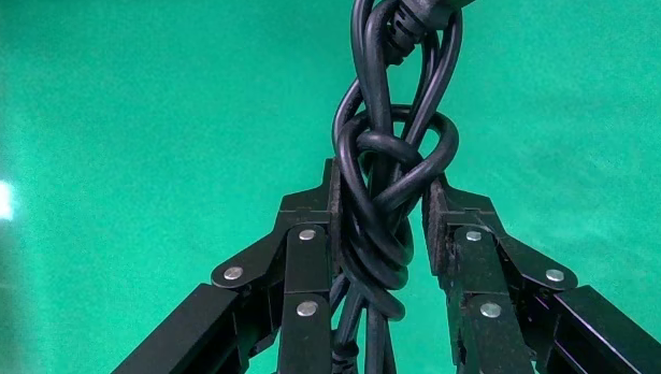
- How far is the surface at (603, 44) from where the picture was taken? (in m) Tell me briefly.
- Along the camera's viewing axis, the surface at (603, 44) is 0.256 m out.
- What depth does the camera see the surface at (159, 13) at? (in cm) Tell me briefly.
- The surface at (159, 13) has a depth from the camera of 29.8 cm.
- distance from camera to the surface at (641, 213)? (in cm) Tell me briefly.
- Relative to the camera, the surface at (641, 213) sits at a depth of 27.3 cm.
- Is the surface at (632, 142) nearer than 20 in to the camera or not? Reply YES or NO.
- YES
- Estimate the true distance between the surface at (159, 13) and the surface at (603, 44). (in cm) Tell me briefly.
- The surface at (159, 13) and the surface at (603, 44) are 26.9 cm apart.
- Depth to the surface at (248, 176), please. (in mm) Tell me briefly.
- Seen from the camera, the surface at (248, 176) lies at a depth of 312 mm.
